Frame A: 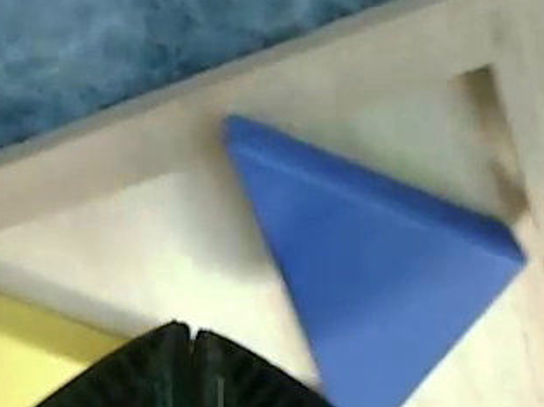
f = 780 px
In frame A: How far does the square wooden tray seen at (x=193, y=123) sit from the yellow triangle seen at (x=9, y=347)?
About 5.3 cm

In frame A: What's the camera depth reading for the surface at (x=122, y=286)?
About 13.0 cm

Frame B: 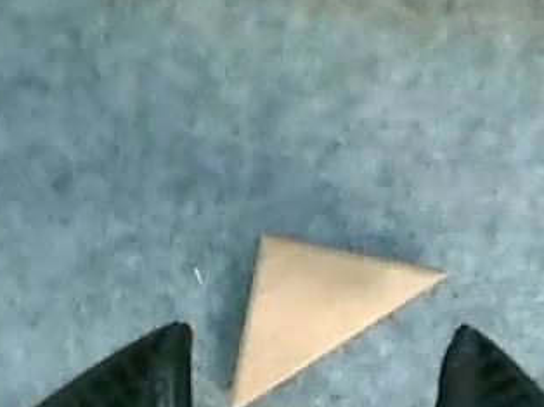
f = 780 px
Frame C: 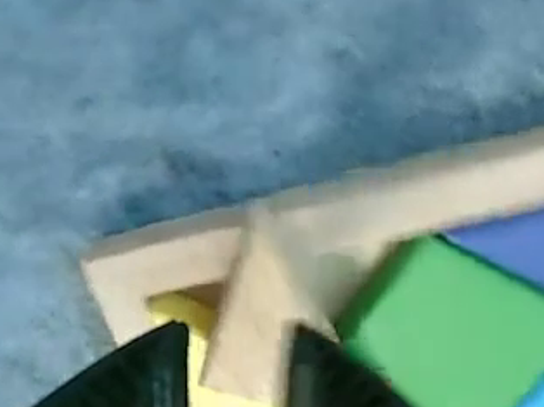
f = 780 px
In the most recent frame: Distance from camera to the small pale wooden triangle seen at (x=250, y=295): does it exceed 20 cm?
No

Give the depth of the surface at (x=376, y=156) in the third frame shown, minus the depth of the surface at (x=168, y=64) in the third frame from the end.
2.4 cm

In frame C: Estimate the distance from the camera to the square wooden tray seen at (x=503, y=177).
About 12.8 cm

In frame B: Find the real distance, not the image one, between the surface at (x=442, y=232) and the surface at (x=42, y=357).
About 8.3 cm

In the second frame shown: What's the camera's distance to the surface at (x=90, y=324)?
About 15.4 cm

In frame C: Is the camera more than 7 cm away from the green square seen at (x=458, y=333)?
Yes

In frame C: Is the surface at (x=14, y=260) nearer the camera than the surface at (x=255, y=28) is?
No

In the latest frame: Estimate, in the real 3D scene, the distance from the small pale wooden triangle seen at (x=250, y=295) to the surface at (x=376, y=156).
About 3.3 cm

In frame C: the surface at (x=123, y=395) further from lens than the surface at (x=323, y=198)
No

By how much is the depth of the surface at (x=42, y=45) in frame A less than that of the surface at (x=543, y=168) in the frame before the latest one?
3.8 cm

